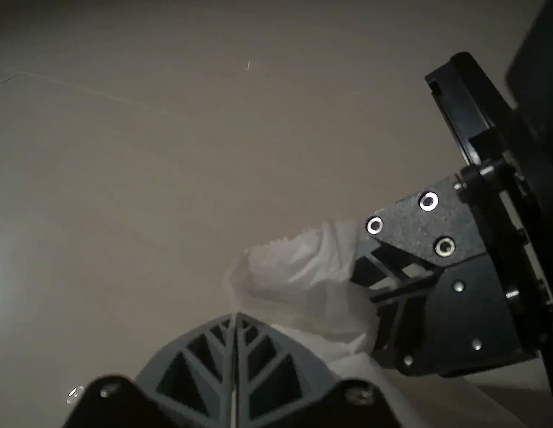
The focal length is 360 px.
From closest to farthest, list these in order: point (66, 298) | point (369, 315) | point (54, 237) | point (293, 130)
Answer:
point (369, 315) → point (66, 298) → point (54, 237) → point (293, 130)

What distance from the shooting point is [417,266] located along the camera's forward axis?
114 millimetres

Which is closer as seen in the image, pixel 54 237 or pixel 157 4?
pixel 54 237

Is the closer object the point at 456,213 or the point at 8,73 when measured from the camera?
the point at 456,213

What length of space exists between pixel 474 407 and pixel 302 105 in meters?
0.271

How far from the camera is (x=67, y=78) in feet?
1.259

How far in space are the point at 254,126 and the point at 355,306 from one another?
224 mm

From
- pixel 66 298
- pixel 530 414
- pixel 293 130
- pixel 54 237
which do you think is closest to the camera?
pixel 530 414

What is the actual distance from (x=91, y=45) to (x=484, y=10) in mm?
685

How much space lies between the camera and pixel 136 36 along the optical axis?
478 millimetres

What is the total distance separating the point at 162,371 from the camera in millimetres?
85

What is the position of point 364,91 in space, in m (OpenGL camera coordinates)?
(0.089, 0.122, -0.357)

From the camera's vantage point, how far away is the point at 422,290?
0.103 meters

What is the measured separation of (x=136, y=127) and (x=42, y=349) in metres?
0.209

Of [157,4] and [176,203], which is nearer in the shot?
[176,203]

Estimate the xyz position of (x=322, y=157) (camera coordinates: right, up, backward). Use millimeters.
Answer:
(37, 44, -278)

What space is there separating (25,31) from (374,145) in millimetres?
632

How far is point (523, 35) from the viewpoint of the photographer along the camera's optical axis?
0.535 meters

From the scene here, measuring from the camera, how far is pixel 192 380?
0.090 metres

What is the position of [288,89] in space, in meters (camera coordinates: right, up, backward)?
(0.014, 0.126, -0.357)

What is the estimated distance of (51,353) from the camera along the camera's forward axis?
0.519ft

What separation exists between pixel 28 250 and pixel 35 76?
30.8 cm

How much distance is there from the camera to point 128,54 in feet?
1.403
